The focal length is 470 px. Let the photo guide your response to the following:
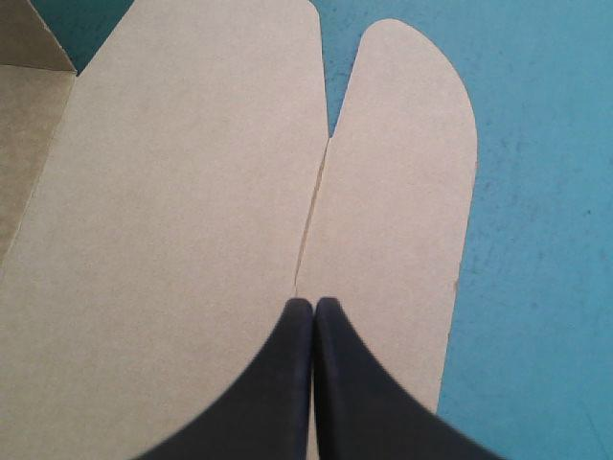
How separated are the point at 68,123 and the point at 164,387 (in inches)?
7.73

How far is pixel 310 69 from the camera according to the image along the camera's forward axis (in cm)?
34.3

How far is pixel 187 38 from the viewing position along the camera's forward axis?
0.354 meters

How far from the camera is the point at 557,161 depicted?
31.7 centimetres

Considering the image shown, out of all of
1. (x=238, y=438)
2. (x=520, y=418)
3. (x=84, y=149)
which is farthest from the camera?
(x=84, y=149)

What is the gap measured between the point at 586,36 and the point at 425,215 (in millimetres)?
176

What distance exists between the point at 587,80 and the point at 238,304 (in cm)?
28.3

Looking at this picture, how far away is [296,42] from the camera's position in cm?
34.8

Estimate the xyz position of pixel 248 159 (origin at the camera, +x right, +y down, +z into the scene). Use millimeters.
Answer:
(-40, -34, 329)

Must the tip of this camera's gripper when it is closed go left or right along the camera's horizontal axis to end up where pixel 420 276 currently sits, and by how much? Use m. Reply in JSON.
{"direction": "right", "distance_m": 0.072}

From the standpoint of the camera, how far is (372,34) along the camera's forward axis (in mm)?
346

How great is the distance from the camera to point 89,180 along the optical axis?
33.0 cm

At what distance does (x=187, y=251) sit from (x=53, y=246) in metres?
0.091

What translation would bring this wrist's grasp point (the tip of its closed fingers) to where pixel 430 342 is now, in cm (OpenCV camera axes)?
(7.6, 5.1, 17.1)

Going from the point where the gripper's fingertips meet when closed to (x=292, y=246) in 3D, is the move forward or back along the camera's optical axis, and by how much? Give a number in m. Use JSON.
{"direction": "forward", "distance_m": 0.189}

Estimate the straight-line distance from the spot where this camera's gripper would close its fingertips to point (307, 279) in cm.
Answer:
18.4

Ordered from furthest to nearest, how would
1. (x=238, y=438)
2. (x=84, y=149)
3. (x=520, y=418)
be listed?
(x=84, y=149), (x=520, y=418), (x=238, y=438)

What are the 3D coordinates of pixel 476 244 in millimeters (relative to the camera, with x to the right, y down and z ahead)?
(110, 24, 306)

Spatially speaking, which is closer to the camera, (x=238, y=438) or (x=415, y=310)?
(x=238, y=438)

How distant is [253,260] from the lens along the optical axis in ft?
1.018

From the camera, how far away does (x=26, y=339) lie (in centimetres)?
30.5

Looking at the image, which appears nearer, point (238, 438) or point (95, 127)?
point (238, 438)

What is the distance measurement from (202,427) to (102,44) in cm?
35.4

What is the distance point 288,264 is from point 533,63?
0.221 meters

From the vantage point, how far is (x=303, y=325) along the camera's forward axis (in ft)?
0.333

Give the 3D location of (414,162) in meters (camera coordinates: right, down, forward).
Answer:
(0.074, -0.031, 0.322)
